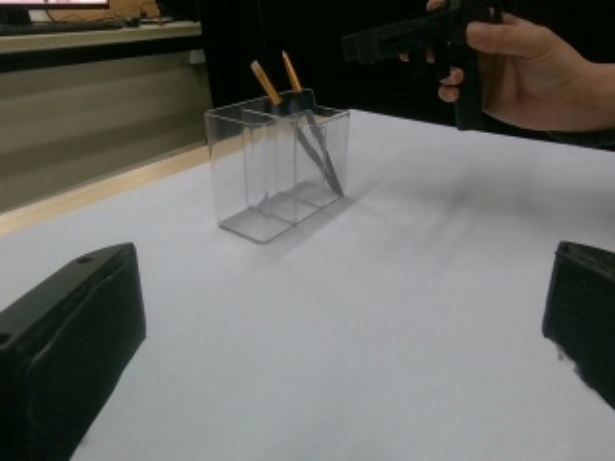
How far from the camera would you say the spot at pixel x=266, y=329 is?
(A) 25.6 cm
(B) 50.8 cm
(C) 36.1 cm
(A) 25.6 cm

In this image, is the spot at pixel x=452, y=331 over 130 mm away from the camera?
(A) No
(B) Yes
(B) Yes

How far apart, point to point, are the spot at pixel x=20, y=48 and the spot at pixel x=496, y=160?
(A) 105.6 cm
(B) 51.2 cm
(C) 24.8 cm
(A) 105.6 cm

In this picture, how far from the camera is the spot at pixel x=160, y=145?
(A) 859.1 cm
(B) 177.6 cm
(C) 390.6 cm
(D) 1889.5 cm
(B) 177.6 cm

